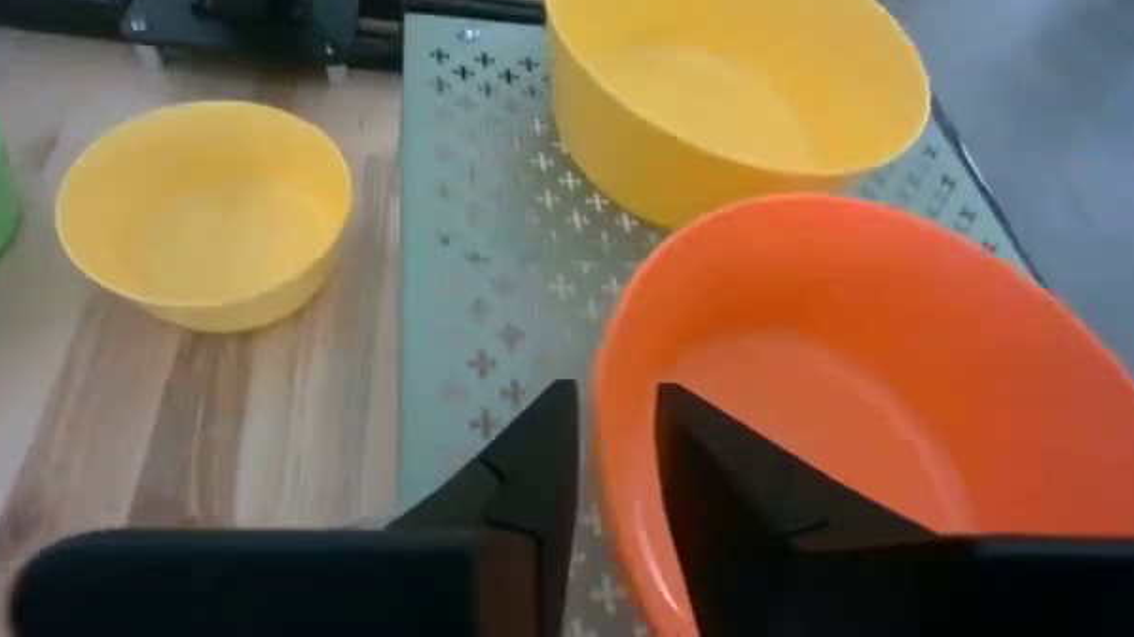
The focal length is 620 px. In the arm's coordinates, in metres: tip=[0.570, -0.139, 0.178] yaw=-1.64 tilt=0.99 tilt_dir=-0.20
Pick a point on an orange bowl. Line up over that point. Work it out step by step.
Orange bowl: at (827, 313)
Going straight down, the gripper lands at: (498, 595)
Offset right in the image ≈ 0.066 m
Offset up in the image ≈ 0.045 m
Image right, in the arm's axes = (cos(yaw), sin(yaw)) = (cos(-1.64), sin(-1.64)) = (-0.069, -0.998)
Image up, in the arm's axes = (-sin(yaw), cos(yaw)) = (0.998, -0.069)
Move = offset right × image right + offset up × image up = 0.066 × (-0.069, -0.998) + 0.045 × (0.998, -0.069) = (0.040, -0.069) m
Goal = tip + move = (0.570, -0.139) + (0.040, -0.069) = (0.610, -0.208) m
Distance to move = √(0.040² + (-0.069)²) = 0.080 m
Lined up to begin with (within 0.02 m)? 0.080 ≥ 0.02, so no
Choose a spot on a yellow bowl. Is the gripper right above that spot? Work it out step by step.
Yellow bowl: at (203, 209)
Going straight down, the gripper lands at: (498, 595)
Offset right in the image ≈ -0.163 m
Offset up in the image ≈ 0.170 m
Image right, in the arm's axes = (cos(yaw), sin(yaw)) = (cos(-1.64), sin(-1.64)) = (-0.069, -0.998)
Image up, in the arm's axes = (-sin(yaw), cos(yaw)) = (0.998, -0.069)
Move = offset right × image right + offset up × image up = -0.163 × (-0.069, -0.998) + 0.170 × (0.998, -0.069) = (0.181, 0.151) m
Goal = tip + move = (0.570, -0.139) + (0.181, 0.151) = (0.751, 0.012) m
Distance to move = √(0.181² + 0.151²) = 0.236 m
Lined up (within 0.02 m)? 0.236 ≥ 0.02, so no
